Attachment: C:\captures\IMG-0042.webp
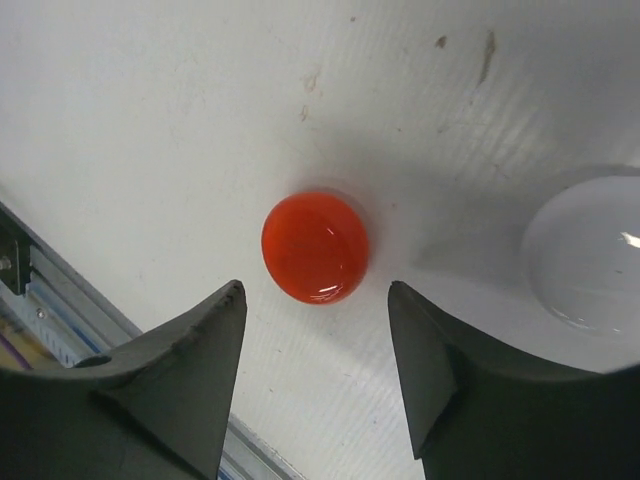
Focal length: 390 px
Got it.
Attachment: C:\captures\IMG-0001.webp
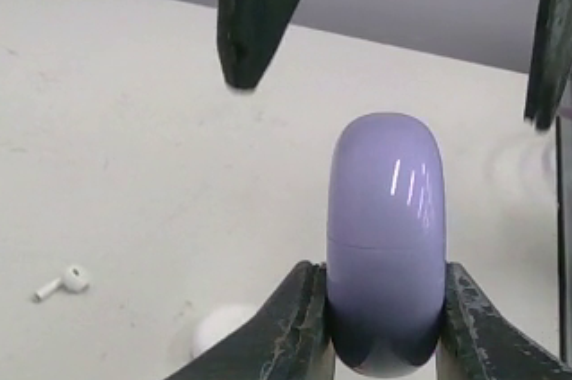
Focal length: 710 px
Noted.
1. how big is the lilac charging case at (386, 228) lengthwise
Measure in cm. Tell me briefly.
Somewhere around 4.5 centimeters.
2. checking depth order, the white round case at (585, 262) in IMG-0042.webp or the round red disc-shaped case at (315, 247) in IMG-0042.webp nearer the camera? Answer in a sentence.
The white round case is the nearer one.
